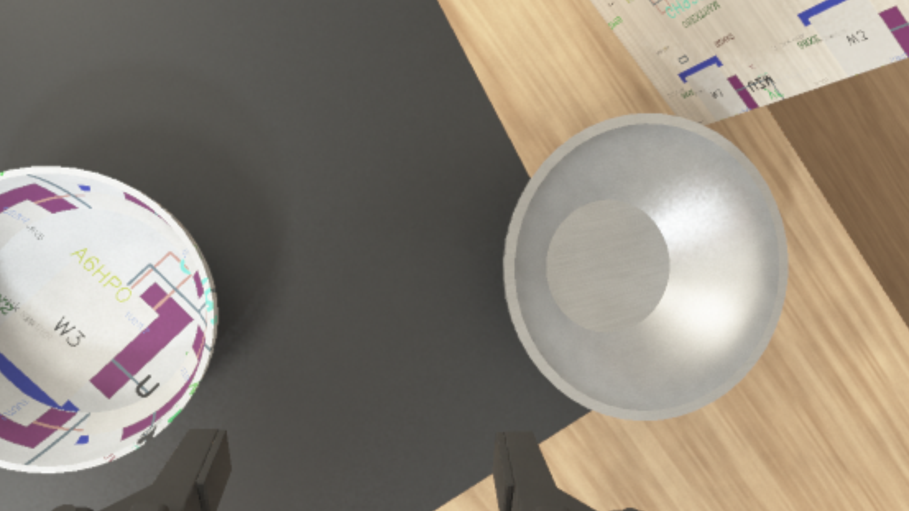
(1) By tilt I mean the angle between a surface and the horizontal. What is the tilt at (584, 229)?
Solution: around 0°
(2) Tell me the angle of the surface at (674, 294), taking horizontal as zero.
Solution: around 40°
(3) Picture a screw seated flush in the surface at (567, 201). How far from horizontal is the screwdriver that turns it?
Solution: around 48°
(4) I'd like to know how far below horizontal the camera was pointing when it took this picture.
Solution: around 77°
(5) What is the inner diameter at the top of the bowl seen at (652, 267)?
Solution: around 116 mm
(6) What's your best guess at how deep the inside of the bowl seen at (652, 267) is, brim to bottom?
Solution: around 37 mm
